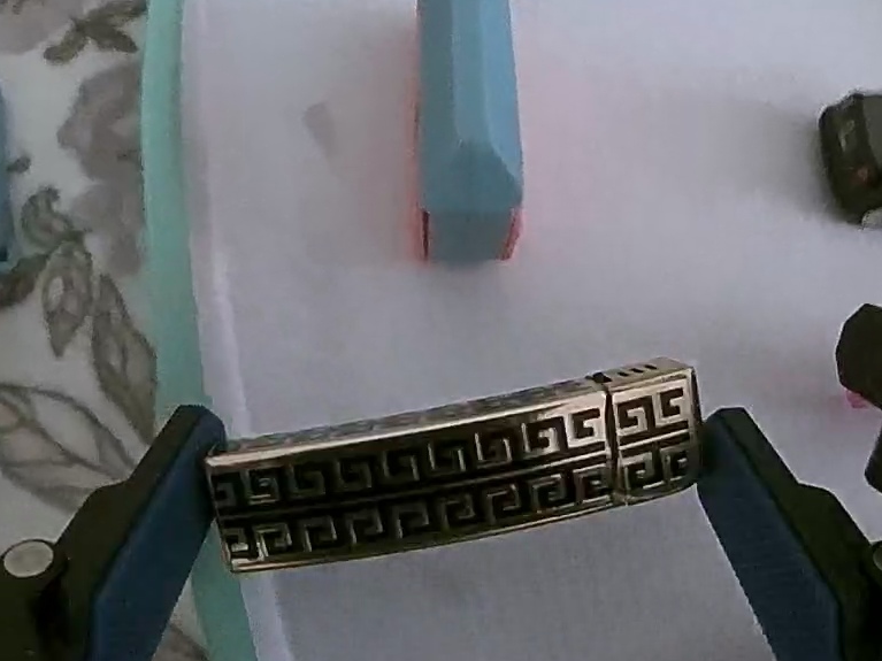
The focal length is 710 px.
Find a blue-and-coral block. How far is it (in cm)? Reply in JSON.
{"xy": [468, 107], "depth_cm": 12.6}
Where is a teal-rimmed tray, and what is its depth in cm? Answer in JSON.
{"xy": [169, 176], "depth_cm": 13.7}
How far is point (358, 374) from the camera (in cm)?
14.8
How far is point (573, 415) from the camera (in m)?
0.108
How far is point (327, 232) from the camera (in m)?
0.160
